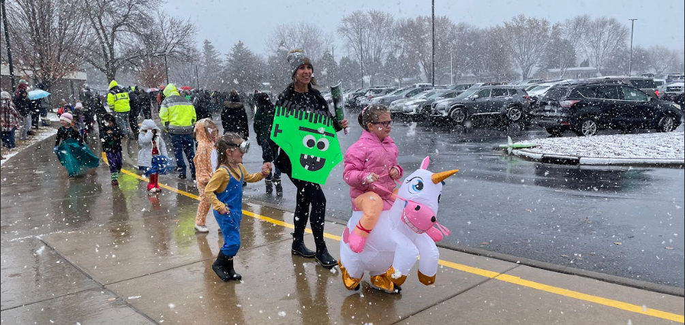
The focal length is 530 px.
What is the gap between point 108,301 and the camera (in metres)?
3.97

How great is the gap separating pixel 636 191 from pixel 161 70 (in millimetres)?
58661

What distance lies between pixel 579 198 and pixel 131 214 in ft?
19.5

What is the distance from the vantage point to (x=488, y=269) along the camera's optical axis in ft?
14.6

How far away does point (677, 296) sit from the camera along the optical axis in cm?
379

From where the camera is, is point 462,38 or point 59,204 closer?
point 59,204

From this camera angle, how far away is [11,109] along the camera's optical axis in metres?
14.9

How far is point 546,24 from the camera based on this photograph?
63.4 m

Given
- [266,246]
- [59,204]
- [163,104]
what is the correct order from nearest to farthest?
[266,246] < [59,204] < [163,104]

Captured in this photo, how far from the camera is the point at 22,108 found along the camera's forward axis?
57.5 feet

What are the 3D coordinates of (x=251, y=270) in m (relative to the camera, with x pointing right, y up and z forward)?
(-0.79, -0.94, 4.63)

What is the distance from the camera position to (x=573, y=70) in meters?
76.6

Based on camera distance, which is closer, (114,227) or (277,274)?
(277,274)

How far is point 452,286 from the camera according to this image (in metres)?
4.10

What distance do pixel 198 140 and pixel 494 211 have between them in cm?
383

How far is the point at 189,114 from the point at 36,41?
1325cm

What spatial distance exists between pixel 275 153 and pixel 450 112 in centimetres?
1709

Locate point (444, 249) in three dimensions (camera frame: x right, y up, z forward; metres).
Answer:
(0.98, -0.83, 5.11)

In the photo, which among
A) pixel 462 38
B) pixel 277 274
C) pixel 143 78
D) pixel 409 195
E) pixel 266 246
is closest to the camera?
pixel 409 195

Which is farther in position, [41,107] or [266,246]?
[41,107]

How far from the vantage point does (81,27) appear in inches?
896

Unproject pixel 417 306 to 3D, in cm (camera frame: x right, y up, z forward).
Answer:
(53, -102, 375)

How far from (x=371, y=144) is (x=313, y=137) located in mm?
823
